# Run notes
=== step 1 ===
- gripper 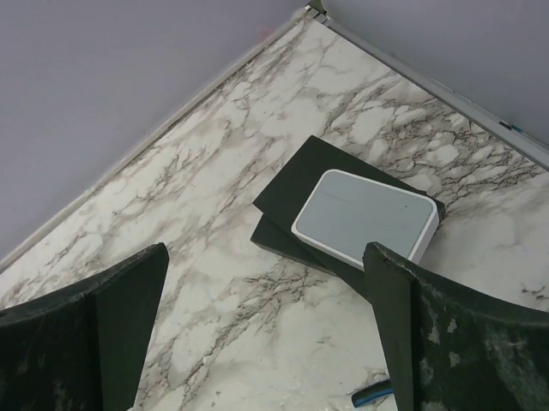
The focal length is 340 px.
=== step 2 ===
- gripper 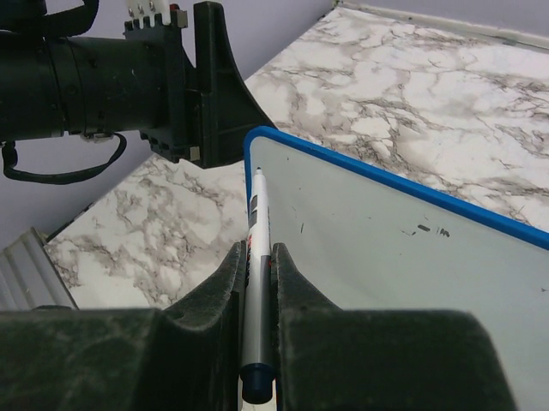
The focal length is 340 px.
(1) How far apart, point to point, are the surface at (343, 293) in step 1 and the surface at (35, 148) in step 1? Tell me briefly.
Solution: About 55.9 centimeters, straight-line.
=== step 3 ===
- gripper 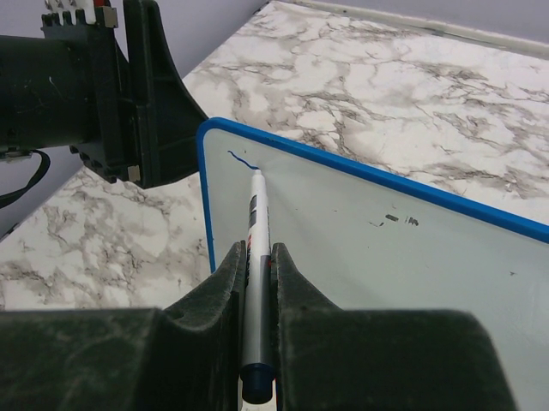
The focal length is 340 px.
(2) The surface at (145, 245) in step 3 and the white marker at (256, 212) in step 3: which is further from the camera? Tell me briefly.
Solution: The surface at (145, 245) in step 3 is deeper.
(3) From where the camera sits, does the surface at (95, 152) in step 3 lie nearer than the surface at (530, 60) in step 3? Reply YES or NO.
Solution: YES
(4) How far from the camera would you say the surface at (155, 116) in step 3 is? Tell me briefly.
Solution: The surface at (155, 116) in step 3 sits about 18.8 centimeters away.
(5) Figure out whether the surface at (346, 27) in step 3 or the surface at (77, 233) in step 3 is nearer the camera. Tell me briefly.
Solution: the surface at (77, 233) in step 3
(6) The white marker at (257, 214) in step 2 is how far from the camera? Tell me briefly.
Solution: The white marker at (257, 214) in step 2 sits about 15.7 centimeters away.
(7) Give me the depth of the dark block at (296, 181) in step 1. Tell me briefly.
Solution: The dark block at (296, 181) in step 1 sits about 34.6 centimeters away.
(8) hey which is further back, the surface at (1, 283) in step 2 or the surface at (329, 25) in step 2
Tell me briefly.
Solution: The surface at (329, 25) in step 2 is more distant.
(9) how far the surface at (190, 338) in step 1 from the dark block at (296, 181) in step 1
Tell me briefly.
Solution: Close to 21.4 centimeters.
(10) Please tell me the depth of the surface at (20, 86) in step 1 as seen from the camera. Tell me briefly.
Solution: I'd say 49.3 centimeters.
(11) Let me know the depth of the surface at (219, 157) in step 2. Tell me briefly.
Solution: 23.7 centimeters or so.
